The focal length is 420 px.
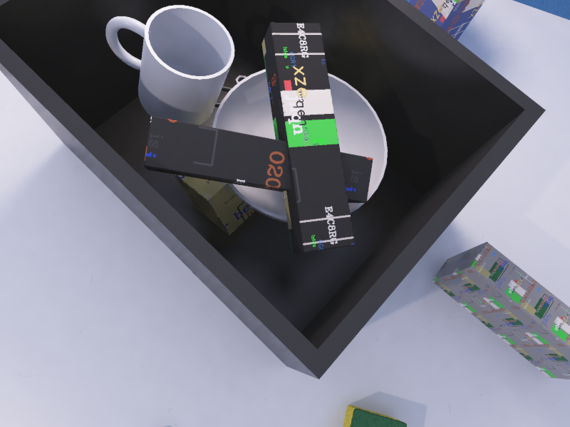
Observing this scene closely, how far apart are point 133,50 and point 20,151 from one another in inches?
7.80

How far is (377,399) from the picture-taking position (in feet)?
1.611

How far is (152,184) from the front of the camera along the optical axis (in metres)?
0.541

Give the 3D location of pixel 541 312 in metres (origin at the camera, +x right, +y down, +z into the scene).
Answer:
(0.268, 0.104, 0.443)

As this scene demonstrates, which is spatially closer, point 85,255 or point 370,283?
point 370,283

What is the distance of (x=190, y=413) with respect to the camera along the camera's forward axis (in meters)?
0.468

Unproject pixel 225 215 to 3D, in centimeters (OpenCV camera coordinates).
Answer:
(-6.7, 0.3, 47.9)

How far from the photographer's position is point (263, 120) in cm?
46.8

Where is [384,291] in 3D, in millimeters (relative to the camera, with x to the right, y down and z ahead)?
(72, 57, 307)

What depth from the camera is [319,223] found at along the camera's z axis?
0.352 meters

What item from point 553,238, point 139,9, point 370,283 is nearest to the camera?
point 370,283

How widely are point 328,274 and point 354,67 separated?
249 mm

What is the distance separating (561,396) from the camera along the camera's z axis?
0.512 meters

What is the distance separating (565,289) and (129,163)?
592 mm

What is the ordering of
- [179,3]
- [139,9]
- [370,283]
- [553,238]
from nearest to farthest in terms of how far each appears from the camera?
[370,283]
[139,9]
[179,3]
[553,238]

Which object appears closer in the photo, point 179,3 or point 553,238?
point 179,3

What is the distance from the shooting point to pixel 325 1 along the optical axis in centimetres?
44.8

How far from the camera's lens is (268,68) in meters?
0.386

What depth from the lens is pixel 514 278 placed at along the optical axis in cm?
45.1

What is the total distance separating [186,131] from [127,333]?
0.271 metres

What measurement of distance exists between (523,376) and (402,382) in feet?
0.501

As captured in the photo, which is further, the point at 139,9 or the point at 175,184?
the point at 175,184

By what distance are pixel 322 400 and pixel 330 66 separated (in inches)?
15.64
